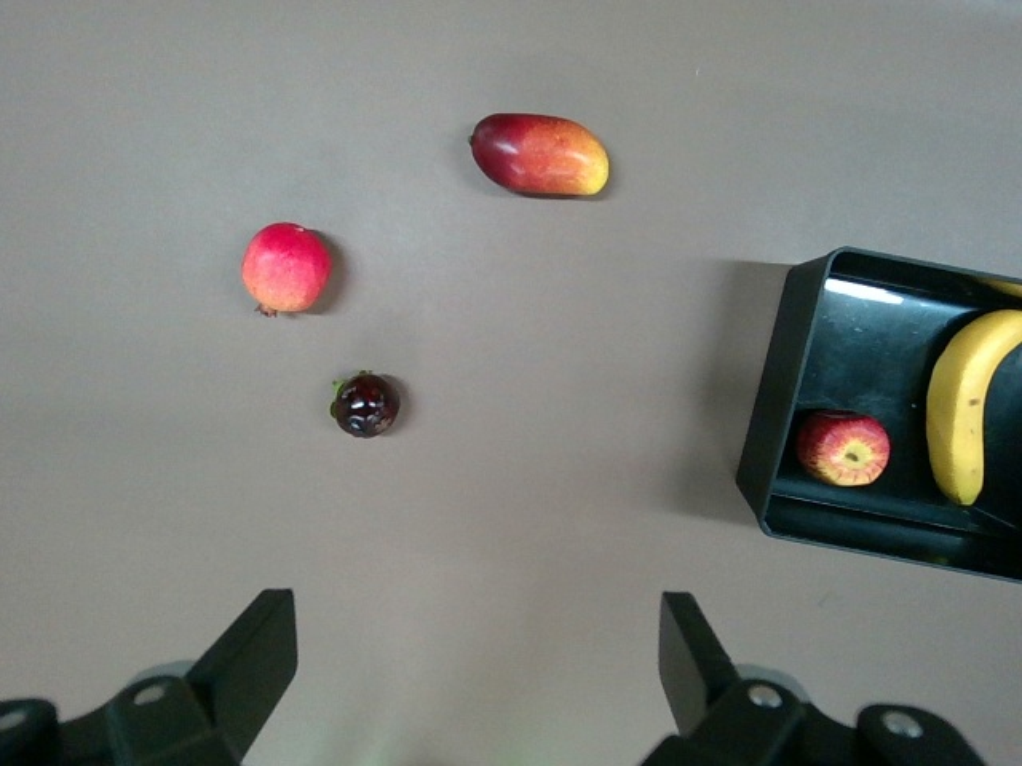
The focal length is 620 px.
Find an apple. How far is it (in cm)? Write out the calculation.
Pixel: (845, 449)
Endpoints: (843, 414), (843, 485)
Size in pixels = 485 − 414 = 71 px
Actual size ≈ 6.3 cm
Depth = focal length × actual size / size in pixels = 620 × 6.3 / 71 = 55.0 cm
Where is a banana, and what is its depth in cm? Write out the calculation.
Pixel: (966, 407)
Endpoints: (941, 490), (988, 314)
Size in pixels = √((988 − 941)² + (490 − 314)²) = 182 px
Actual size ≈ 16.7 cm
Depth = focal length × actual size / size in pixels = 620 × 16.7 / 182 = 56.9 cm
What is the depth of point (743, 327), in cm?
59.0
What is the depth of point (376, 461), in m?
0.627
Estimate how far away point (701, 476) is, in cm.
61.6
